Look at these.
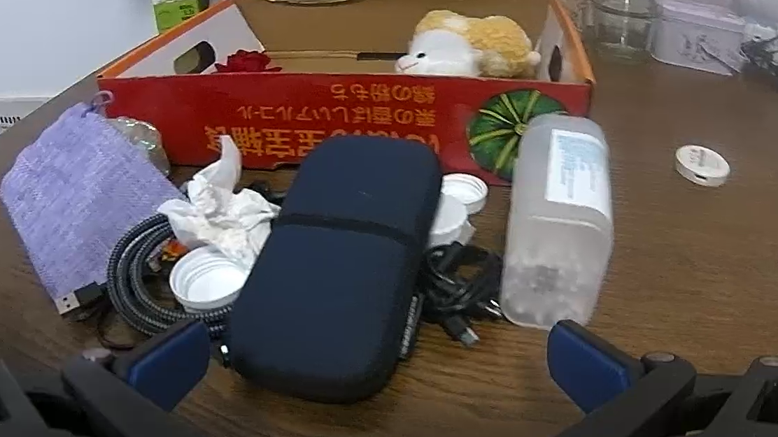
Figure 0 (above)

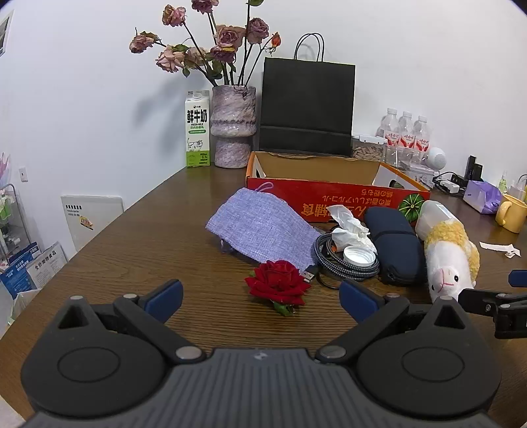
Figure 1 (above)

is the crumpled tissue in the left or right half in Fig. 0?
left
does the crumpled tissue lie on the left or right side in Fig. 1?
right
